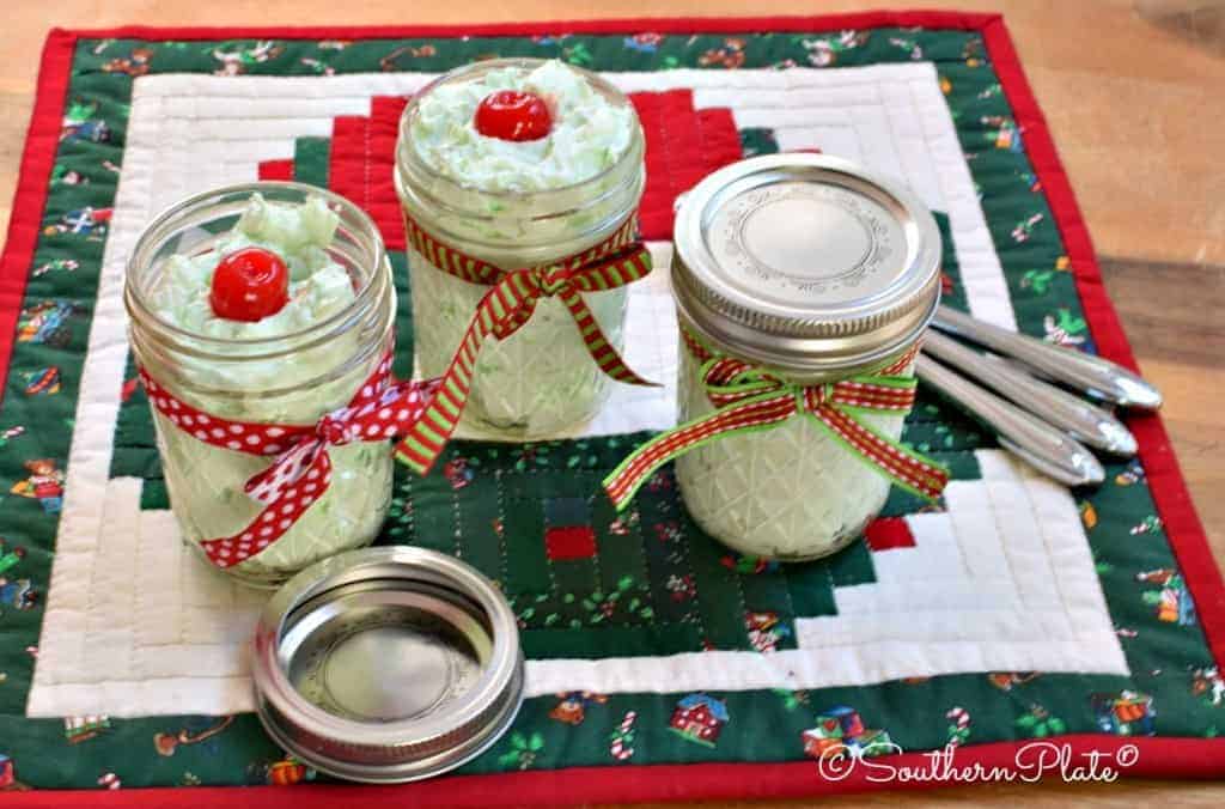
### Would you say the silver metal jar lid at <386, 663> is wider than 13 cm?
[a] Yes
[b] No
b

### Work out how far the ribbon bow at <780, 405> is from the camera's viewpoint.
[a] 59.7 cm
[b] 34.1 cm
a

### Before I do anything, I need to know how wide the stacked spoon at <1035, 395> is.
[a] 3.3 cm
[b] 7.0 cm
a

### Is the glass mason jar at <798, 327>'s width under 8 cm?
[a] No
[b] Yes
b

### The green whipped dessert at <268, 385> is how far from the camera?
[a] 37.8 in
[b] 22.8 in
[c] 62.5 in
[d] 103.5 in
b

